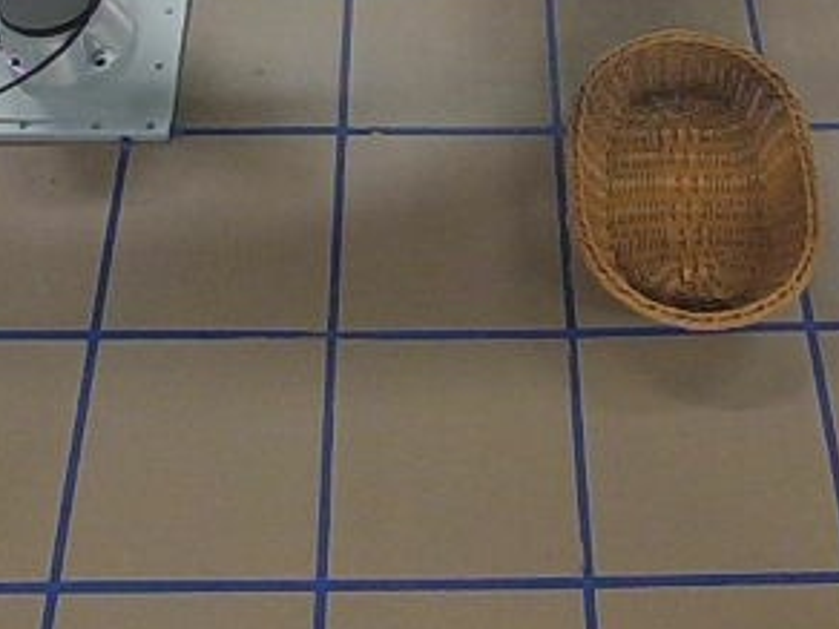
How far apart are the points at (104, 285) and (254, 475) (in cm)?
25.8
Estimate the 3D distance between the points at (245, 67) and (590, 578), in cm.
66.5
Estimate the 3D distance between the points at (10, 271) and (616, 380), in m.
0.628
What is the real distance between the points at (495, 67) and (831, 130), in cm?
38.1
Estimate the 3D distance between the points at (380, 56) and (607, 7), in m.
0.278
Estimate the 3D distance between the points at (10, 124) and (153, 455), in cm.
42.0
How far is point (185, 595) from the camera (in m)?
0.943
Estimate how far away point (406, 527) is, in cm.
97.1
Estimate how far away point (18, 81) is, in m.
1.183
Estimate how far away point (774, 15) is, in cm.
125.6
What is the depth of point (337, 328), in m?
1.061
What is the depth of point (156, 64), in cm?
121.1
